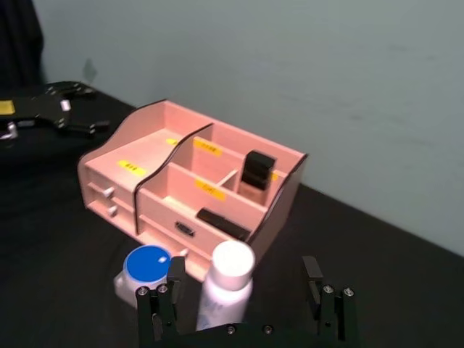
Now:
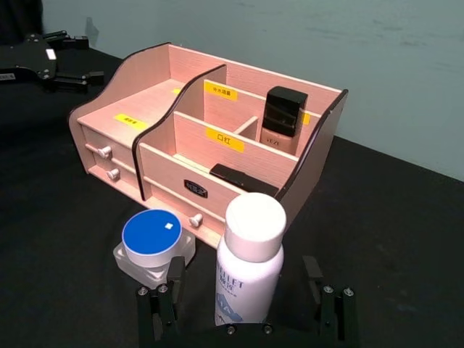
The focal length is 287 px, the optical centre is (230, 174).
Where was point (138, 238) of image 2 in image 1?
[138, 269]
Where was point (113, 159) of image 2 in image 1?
[113, 199]
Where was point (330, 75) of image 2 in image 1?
[298, 134]
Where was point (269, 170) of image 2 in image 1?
[244, 216]
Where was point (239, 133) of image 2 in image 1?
[221, 185]
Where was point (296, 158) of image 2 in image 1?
[265, 208]
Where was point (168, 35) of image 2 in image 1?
[162, 85]
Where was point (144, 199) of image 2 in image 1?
[138, 234]
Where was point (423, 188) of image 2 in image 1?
[368, 233]
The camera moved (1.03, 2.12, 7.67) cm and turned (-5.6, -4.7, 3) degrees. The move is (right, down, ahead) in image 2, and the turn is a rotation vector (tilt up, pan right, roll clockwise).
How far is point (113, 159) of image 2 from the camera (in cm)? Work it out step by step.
Same point in image 1: (113, 199)
Lens distortion: small
Without the rotation = (113, 199) rotated by (5.6, 4.7, -3) degrees = (141, 176)
Disparity in x = 141 - 113 = 28 px
Pixels from centre = 141 - 230 = -89 px
Depth = (focal length × move right - pixels from centre × move ahead) / disparity = (287 × 1.03 - (-89) × 7.67) / 28 = (295.61 - (-682.63)) / 28 = 978.24 / 28 = 34.9 cm
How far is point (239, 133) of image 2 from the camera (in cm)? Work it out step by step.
Same point in image 1: (221, 185)
Lens distortion: small
Without the rotation = (221, 185) rotated by (5.6, 4.7, -3) degrees = (244, 157)
Disparity in y = 157 - 133 = 24 px
Pixels from centre = 157 - 174 = -17 px
Depth = (focal length × move down - pixels from centre × move ahead) / disparity = (287 × 2.12 - (-17) × 7.67) / 24 = (608.44 - (-130.39)) / 24 = 738.83 / 24 = 30.8 cm
